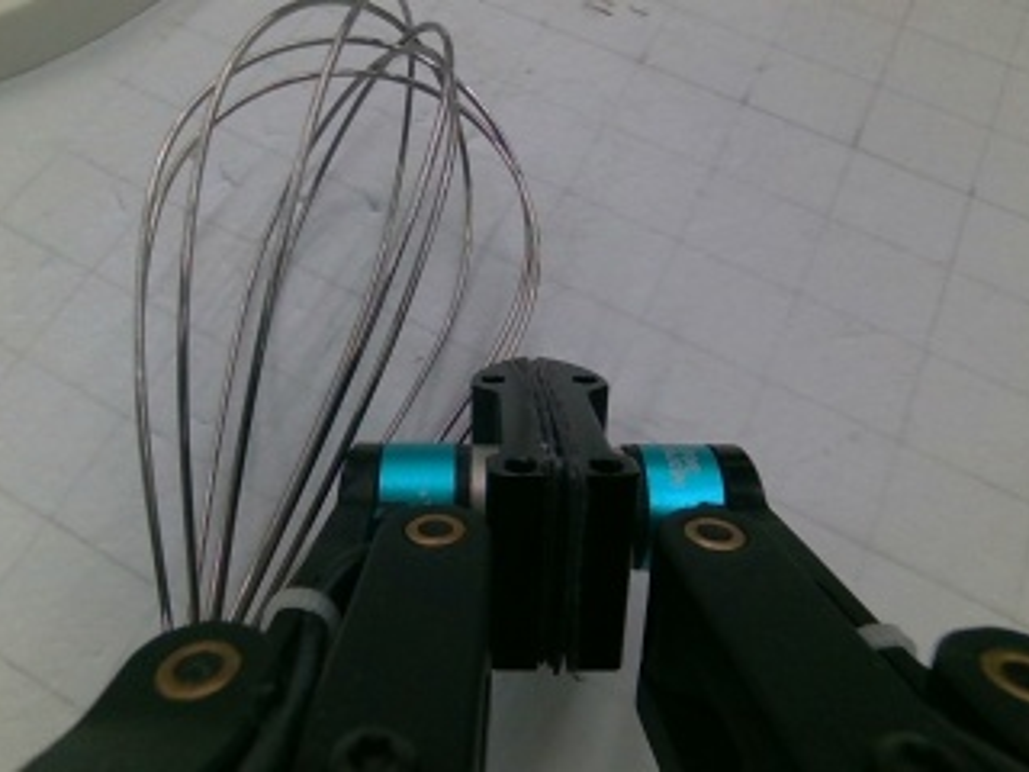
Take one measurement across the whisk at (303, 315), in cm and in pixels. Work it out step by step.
Real span ≈ 7.2 cm
Endpoints: (136, 315), (528, 315)
Apparent span = 528 − 136 = 392 px
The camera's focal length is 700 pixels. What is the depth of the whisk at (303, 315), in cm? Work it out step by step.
Depth = focal length × real span / apparent span = 700 × 7.2 / 392 = 12.9 cm
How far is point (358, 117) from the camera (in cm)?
14.4
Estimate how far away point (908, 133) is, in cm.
14.5
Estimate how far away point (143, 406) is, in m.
0.119
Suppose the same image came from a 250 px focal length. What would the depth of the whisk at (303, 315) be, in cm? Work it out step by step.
Depth = focal length × real span / apparent span = 250 × 7.2 / 392 = 4.6 cm
